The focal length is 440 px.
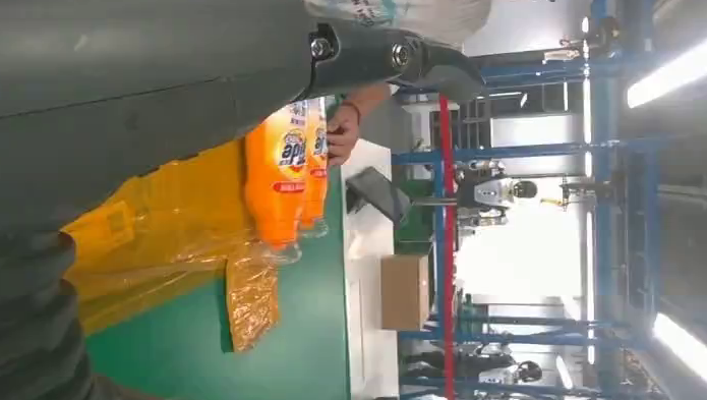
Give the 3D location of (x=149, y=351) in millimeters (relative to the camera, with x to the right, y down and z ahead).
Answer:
(-185, 138, 406)

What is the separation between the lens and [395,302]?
46.98 inches

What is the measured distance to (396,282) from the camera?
1.205 m

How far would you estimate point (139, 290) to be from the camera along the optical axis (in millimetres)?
395

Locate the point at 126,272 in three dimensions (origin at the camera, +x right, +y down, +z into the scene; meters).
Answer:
(-0.191, 0.061, 0.379)

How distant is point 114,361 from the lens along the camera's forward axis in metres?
0.371

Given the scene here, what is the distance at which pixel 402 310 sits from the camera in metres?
1.188

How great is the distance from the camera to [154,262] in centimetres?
40.8

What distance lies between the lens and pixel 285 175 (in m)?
0.526

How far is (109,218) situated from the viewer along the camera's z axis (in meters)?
0.361

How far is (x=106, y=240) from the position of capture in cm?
35.9

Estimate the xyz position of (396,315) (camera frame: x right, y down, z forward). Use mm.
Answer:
(118, 314, 1187)
